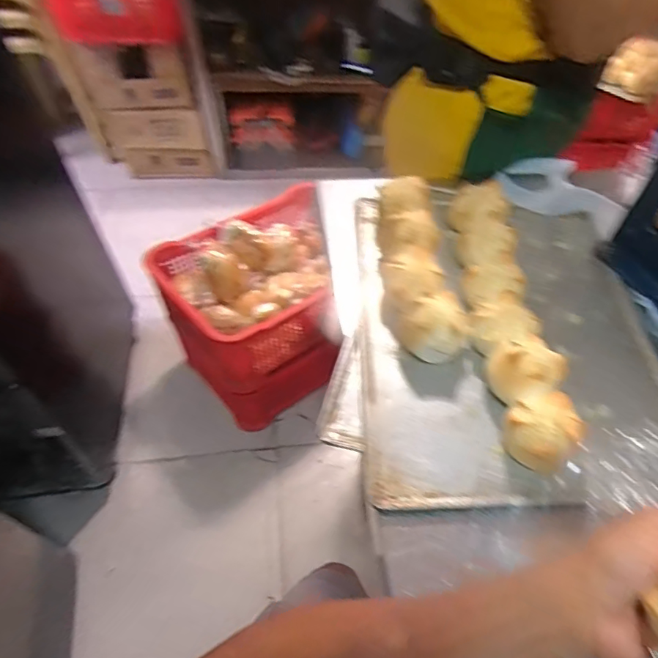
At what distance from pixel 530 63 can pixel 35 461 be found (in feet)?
3.720

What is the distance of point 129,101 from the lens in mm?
1841

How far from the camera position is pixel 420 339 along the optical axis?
497 mm

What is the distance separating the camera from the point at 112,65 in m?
1.727

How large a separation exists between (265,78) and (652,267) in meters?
1.548

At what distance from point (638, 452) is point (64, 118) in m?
2.364

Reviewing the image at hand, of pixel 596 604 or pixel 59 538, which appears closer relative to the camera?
pixel 596 604

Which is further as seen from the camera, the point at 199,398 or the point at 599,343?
the point at 199,398

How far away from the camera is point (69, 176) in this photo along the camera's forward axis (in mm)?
1293

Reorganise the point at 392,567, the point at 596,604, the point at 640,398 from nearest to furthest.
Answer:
the point at 596,604
the point at 392,567
the point at 640,398

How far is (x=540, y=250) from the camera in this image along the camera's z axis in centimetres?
64.0

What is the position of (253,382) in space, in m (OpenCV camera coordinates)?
(-0.170, 0.132, 1.166)

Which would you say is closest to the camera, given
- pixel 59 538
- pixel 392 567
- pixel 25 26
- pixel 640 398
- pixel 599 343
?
pixel 392 567

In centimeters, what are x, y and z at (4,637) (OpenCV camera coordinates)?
(-78.0, 75.1, 120.1)

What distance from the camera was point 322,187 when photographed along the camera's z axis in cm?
72.4

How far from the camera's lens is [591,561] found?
249 mm

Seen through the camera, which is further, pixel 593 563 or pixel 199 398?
pixel 199 398

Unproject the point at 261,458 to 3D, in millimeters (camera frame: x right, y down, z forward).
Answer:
(-162, 325, 1211)

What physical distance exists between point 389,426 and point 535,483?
0.145 meters

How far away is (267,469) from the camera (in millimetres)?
1183

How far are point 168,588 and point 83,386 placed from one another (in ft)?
1.593

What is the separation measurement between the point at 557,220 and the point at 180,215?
50.79 inches

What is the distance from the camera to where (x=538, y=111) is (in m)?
0.717
